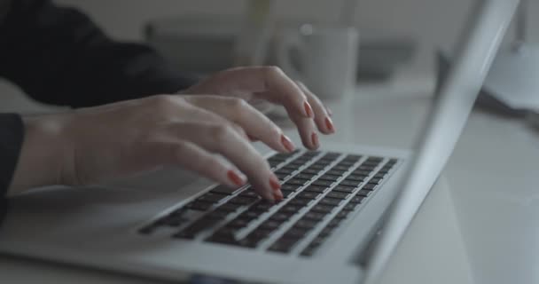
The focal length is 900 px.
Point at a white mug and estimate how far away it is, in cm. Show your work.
Pixel: (321, 59)
Endpoints: (277, 39), (355, 74)
Span in pixels = √((355 - 277)² + (74 - 39)²) = 85 px
Physical span ≈ 12.8 cm
Distance = focal length × physical span / span in pixels = 900 × 12.8 / 85 = 135.5 cm
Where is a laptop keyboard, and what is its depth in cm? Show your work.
Pixel: (290, 216)
Endpoints: (141, 232), (393, 170)
Span in pixels = √((393 - 141)² + (232 - 170)²) = 260 px
Physical span ≈ 18.2 cm
Distance = focal length × physical span / span in pixels = 900 × 18.2 / 260 = 63.0 cm
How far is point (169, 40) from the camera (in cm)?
150.2
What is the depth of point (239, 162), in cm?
63.2
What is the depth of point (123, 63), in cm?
111.5
